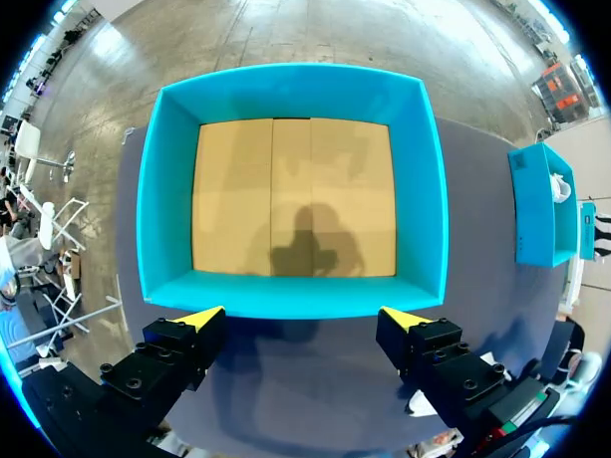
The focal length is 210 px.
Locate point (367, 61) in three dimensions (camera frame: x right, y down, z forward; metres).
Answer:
(0.444, -1.200, 1.103)

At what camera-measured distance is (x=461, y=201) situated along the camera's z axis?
0.347 metres

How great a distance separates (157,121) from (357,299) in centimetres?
35.3

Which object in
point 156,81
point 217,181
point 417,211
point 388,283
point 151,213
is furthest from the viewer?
point 156,81

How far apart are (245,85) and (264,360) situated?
18.28 inches

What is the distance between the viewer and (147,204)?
21.1 cm

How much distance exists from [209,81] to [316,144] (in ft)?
0.663

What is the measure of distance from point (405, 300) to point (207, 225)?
1.049ft

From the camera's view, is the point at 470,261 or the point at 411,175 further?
the point at 470,261

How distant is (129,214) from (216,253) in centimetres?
24.1

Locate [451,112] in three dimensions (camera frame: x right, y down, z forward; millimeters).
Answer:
(1094, -882, 1119)

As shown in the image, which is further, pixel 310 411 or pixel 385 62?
pixel 385 62

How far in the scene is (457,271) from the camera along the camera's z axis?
34.6 centimetres

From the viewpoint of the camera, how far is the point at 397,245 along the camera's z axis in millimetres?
335

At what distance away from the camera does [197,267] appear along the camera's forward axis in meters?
0.334

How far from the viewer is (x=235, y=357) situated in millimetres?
338

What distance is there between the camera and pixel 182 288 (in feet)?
0.799

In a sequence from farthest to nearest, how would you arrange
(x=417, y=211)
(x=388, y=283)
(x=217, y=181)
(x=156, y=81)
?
(x=156, y=81)
(x=217, y=181)
(x=388, y=283)
(x=417, y=211)

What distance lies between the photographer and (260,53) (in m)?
1.069

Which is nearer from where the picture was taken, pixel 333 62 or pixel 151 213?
pixel 151 213

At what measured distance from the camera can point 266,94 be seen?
0.263 meters

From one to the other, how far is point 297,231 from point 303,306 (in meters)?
0.141

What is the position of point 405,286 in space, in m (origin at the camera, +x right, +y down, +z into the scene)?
(0.143, 0.082, 0.271)
